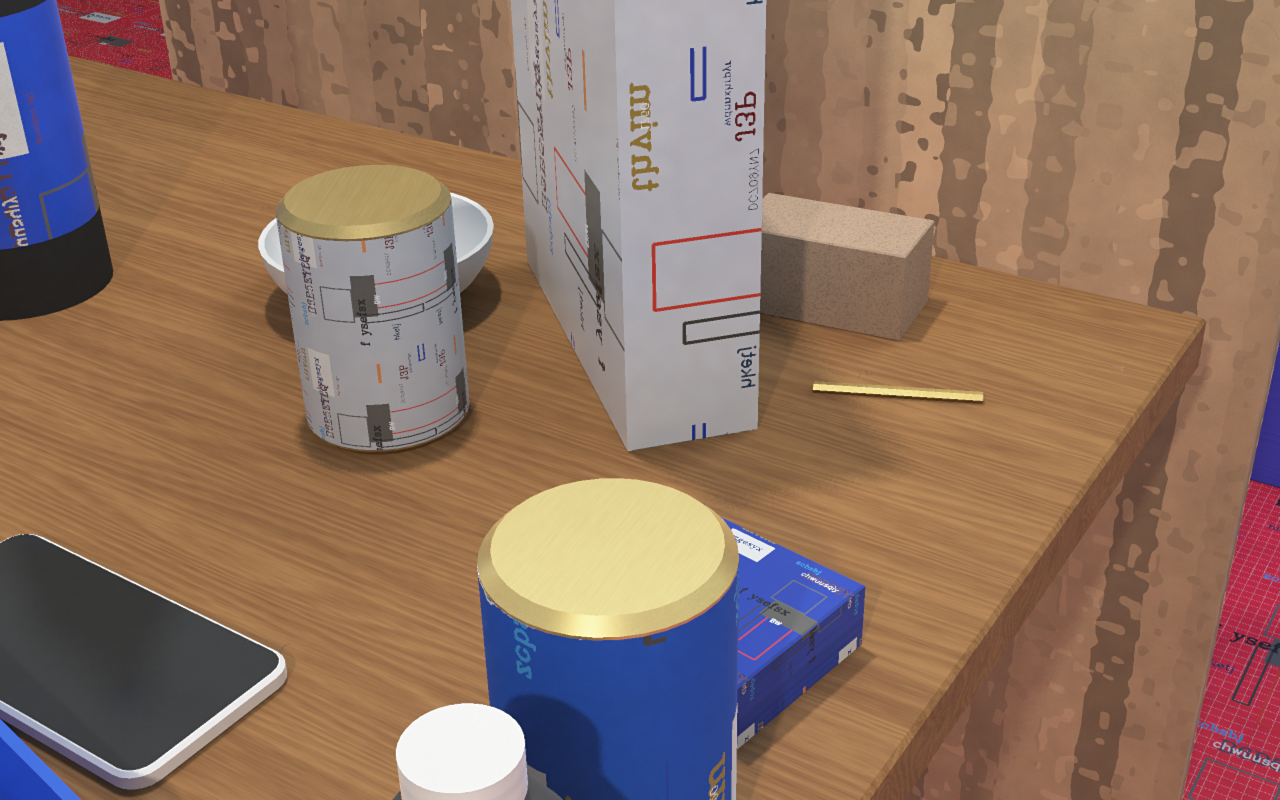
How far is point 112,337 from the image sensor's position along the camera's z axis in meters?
0.789

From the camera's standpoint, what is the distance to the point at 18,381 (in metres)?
0.752

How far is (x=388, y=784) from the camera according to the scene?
512mm

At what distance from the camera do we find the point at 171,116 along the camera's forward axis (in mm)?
1069

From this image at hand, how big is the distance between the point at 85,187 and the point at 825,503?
16.93 inches

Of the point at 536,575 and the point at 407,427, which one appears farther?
the point at 407,427

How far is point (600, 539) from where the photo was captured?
440 millimetres

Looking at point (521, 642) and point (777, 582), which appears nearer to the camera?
point (521, 642)

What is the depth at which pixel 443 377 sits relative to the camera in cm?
68.1

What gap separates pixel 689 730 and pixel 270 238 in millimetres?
459

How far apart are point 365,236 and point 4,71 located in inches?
9.70

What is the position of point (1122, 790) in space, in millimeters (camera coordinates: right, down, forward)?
(355, 287, 1144)

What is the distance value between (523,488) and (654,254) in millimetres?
114

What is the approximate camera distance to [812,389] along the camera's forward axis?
724 mm

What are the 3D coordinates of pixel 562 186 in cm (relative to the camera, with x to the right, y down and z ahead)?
(-3.6, -10.0, 73.0)

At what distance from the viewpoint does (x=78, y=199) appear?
2.645 feet

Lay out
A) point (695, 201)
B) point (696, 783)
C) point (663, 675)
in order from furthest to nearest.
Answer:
point (695, 201) → point (696, 783) → point (663, 675)
